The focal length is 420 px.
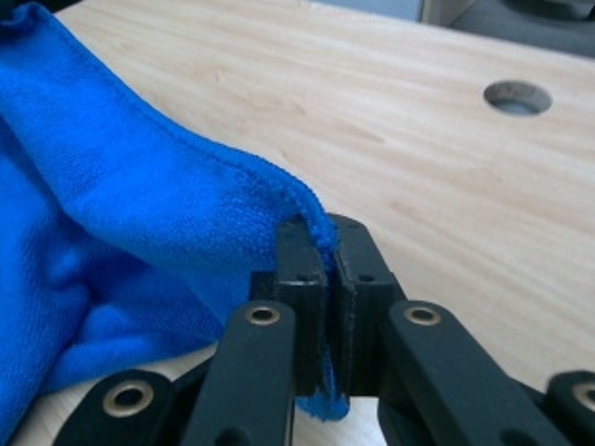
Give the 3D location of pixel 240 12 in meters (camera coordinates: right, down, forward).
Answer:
(-0.068, -0.248, 0.484)

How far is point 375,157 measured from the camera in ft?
0.986

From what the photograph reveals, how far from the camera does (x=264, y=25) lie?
45.4 cm

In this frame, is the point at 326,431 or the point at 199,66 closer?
the point at 326,431

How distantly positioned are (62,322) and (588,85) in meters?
0.413

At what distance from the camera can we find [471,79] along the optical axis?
358 millimetres

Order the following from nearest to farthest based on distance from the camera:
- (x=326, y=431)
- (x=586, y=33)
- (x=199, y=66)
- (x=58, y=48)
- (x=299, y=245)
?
(x=299, y=245), (x=326, y=431), (x=58, y=48), (x=199, y=66), (x=586, y=33)

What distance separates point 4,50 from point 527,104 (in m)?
0.358

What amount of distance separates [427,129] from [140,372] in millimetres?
300

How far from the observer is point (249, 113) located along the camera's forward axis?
1.138ft

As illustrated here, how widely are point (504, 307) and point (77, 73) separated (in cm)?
25.3

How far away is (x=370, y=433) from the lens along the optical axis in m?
0.184

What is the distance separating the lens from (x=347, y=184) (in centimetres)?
28.5

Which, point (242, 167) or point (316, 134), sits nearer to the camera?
point (242, 167)

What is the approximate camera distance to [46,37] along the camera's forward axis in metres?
0.220

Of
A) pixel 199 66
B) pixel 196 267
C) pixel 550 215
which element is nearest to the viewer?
pixel 196 267

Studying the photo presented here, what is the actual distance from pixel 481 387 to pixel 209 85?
1.231ft

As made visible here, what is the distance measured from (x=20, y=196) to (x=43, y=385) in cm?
10.9

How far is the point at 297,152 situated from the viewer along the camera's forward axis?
0.311 m

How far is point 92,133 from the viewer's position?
0.646 feet

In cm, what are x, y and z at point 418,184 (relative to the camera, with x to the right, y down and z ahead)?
(8.0, -2.6, 28.1)

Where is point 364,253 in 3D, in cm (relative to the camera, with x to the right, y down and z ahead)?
(1.4, 0.6, 8.8)
